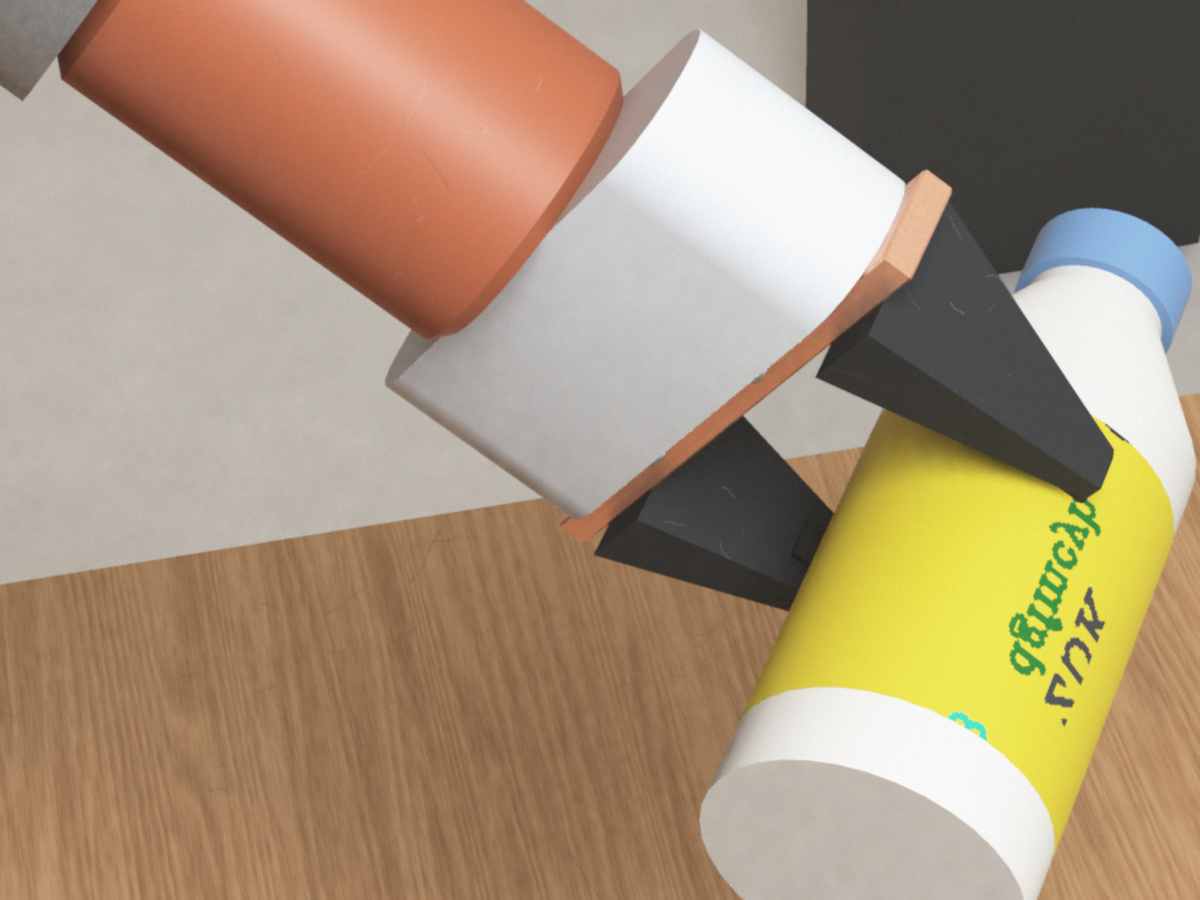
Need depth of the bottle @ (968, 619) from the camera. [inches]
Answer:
23.0
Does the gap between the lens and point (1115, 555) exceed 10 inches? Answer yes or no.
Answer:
yes
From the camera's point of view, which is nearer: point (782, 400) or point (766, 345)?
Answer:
point (766, 345)
